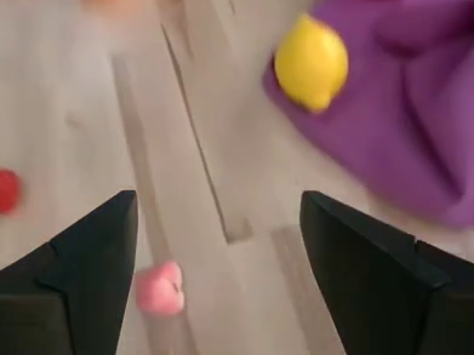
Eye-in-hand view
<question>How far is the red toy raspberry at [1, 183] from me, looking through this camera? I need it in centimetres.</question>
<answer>Close to 24.0 cm.</answer>
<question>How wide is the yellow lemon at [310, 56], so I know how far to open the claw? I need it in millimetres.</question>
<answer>Best guess: 46 mm.</answer>
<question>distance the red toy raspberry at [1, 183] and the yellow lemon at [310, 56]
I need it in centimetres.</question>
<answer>About 20.4 cm apart.</answer>
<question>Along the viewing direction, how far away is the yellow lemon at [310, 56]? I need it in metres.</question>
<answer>I'd say 0.240 m.</answer>
